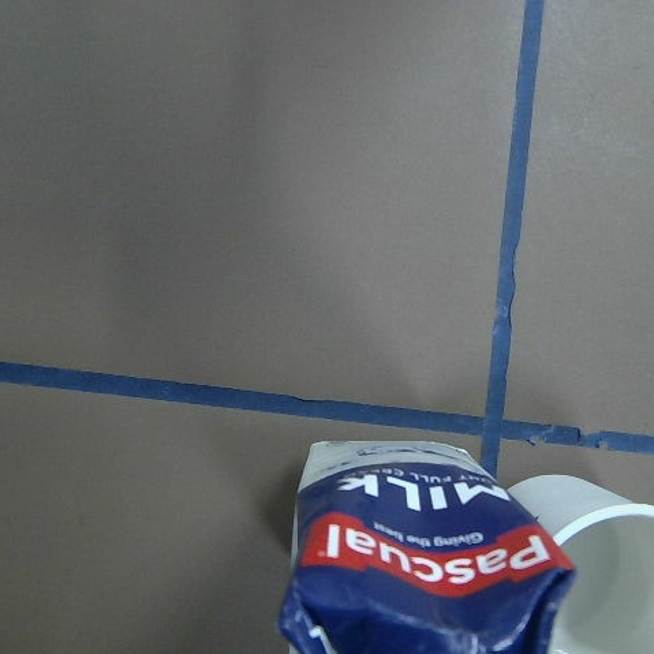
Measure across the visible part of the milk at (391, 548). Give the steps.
Actual span ≈ 7.1 cm
Edges: (292, 548), (560, 548)
Span in the image = 560 − 292 = 268 px
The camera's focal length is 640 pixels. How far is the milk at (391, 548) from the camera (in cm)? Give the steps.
Distance = focal length × actual span / span in the image = 640 × 7.1 / 268 = 17.0 cm
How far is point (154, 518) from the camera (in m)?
0.31
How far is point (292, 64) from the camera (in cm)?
32.4
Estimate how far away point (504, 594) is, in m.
0.15
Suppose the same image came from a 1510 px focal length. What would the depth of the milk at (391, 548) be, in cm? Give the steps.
Distance = focal length × actual span / span in the image = 1510 × 7.1 / 268 = 40.0 cm
